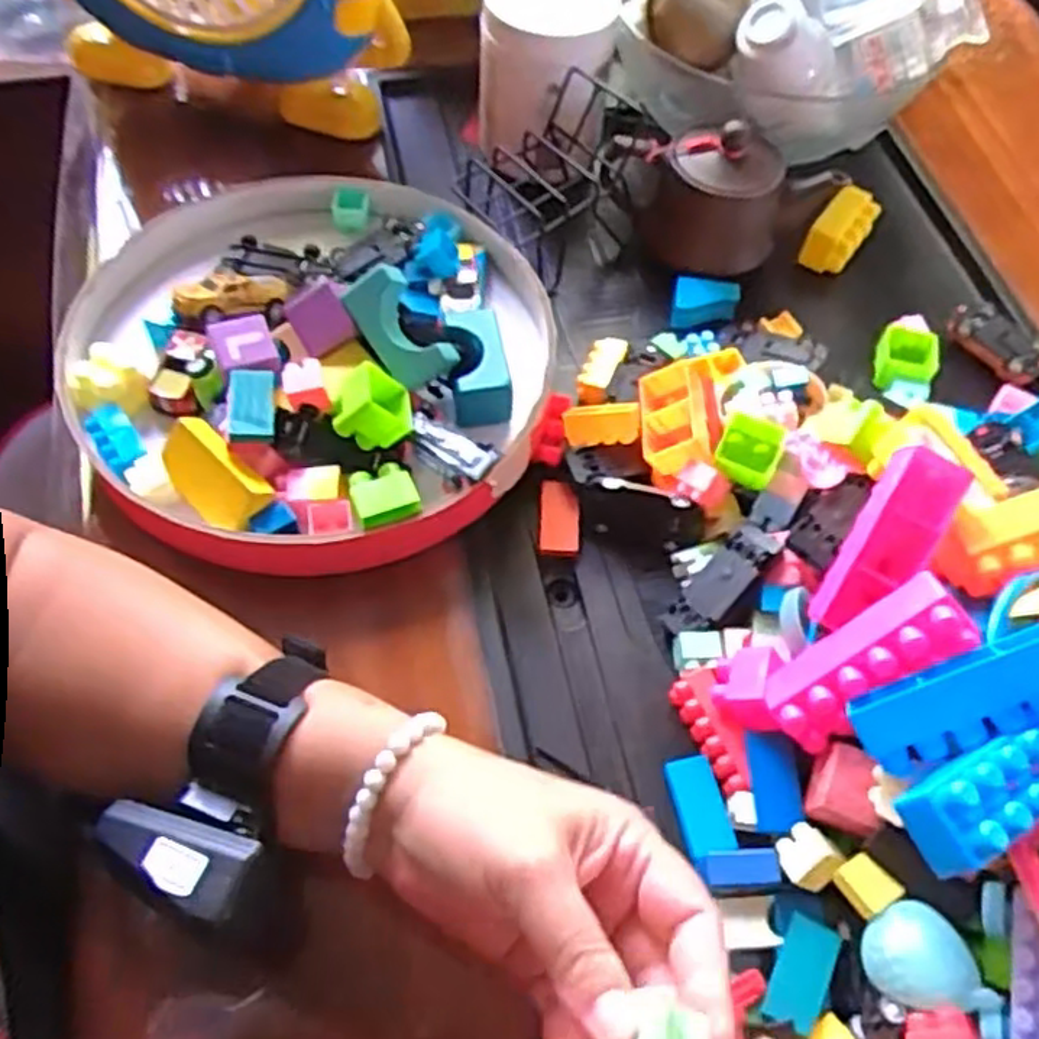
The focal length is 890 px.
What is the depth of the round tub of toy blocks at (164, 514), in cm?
48.9
